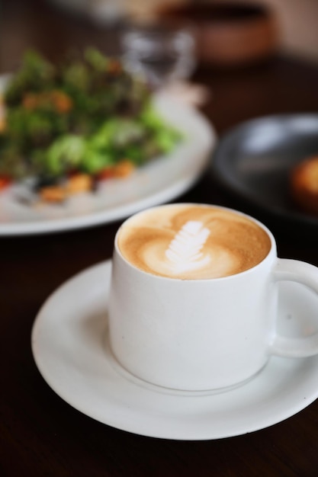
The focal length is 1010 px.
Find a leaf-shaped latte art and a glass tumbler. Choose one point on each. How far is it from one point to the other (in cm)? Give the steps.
Leaf-shaped latte art: at (188, 248), depth ≈ 51.4 cm
Glass tumbler: at (159, 54), depth ≈ 109.3 cm
Difference in the image plane ≈ 20.5 cm
Depth difference = 109.3 - 51.4 = 57.9 cm
Total distance = √(difference in the image plane² + depth difference²) = √(20.5² + 57.9²) = 61.4 cm
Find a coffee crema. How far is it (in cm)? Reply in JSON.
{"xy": [192, 242], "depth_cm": 51.9}
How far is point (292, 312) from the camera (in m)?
0.549
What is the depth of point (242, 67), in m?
1.104
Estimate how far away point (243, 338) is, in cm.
49.6
